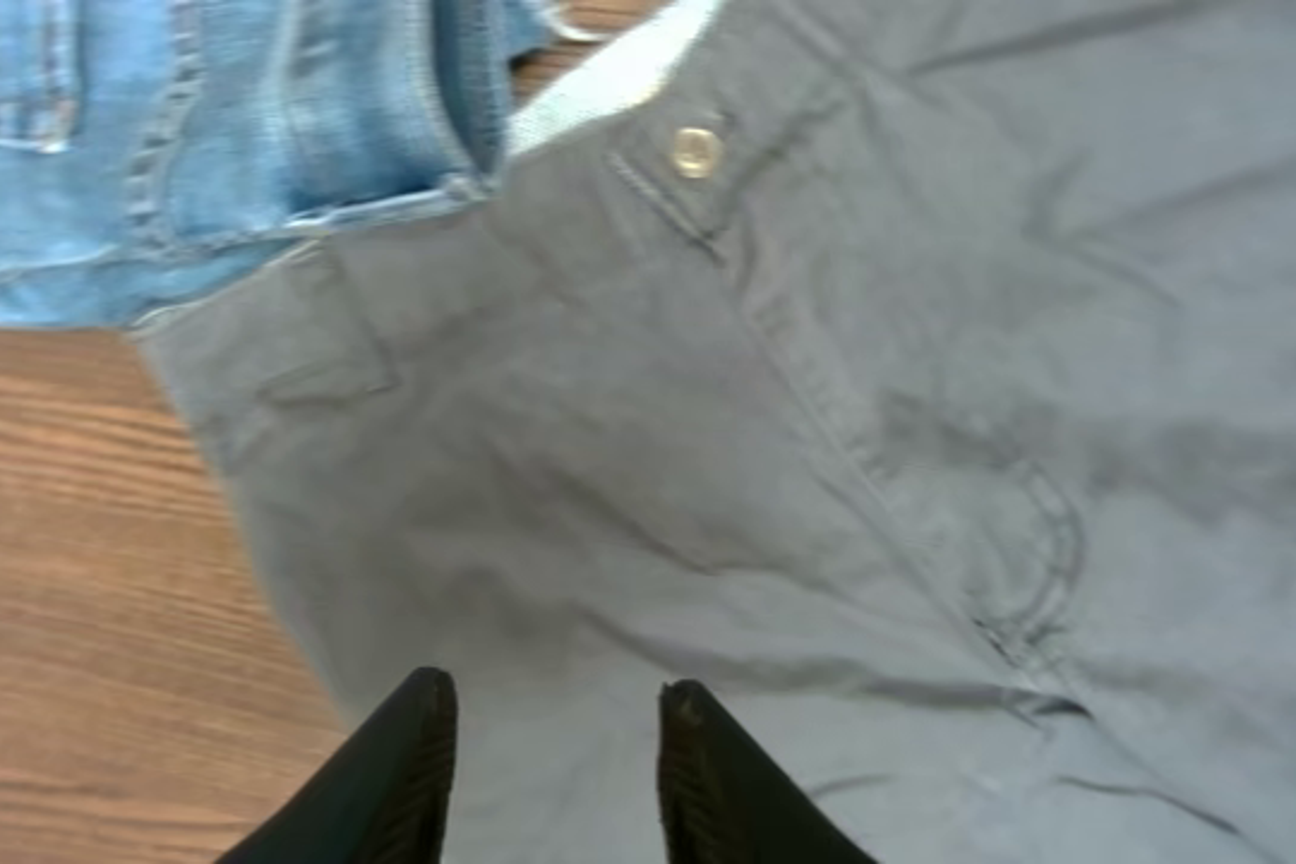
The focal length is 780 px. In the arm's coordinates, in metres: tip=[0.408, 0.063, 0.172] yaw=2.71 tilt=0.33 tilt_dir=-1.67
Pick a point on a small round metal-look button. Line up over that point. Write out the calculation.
Small round metal-look button: pixel (694, 145)
Where the gripper would land: (616, 455)
Offset right in the image ≈ 0.023 m
Offset up in the image ≈ 0.102 m
Image right, in the arm's axes = (cos(yaw), sin(yaw)) = (cos(2.71), sin(2.71)) = (-0.908, 0.418)
Image up, in the arm's axes = (-sin(yaw), cos(yaw)) = (-0.418, -0.908)
Move = offset right × image right + offset up × image up = 0.023 × (-0.908, 0.418) + 0.102 × (-0.418, -0.908) = (-0.064, -0.083) m
Target = tip + move = (0.408, 0.063) + (-0.064, -0.083) = (0.344, -0.020) m
Distance to move = √((-0.064)² + (-0.083)²) = 0.105 m
Lined up before the move (within 0.02 m)? 0.105 ≥ 0.02, so no
